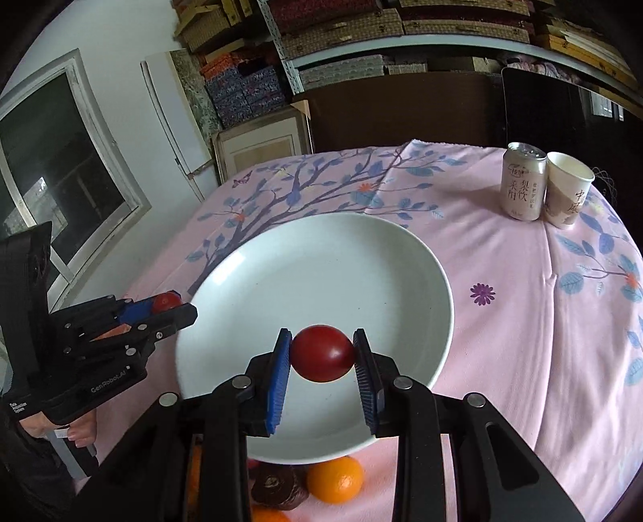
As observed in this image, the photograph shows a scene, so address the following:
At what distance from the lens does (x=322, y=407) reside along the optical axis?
16.5cm

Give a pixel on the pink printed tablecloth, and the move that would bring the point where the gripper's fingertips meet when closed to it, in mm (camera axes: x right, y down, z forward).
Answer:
(522, 321), offset (173, 5, 32)

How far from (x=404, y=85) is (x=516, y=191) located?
0.84 metres

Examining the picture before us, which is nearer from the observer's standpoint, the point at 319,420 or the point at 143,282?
the point at 319,420

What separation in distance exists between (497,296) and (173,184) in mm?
1483

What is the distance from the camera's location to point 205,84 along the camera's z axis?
1.07m

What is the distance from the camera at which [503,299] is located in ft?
0.60

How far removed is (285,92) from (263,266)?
1.18 metres

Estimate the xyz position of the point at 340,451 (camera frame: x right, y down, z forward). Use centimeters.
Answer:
(1.0, 10.2, 11.5)

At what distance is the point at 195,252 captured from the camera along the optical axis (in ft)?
1.28

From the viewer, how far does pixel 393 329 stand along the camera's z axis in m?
0.19

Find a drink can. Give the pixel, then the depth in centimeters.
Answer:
(522, 180), 20.2 centimeters

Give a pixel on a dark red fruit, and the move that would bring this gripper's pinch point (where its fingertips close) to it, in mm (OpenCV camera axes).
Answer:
[322, 353], offset (-1, -3, -28)

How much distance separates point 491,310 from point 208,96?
5.642 ft

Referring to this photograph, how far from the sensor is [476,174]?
322 mm

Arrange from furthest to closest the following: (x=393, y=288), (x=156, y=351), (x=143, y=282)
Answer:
(x=143, y=282) > (x=156, y=351) > (x=393, y=288)

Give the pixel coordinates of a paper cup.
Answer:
[568, 188]

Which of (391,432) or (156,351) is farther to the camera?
(156,351)

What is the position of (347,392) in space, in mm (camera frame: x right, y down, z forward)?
(18, 88, 169)

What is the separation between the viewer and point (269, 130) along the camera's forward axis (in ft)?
3.52

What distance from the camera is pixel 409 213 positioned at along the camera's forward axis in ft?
0.99
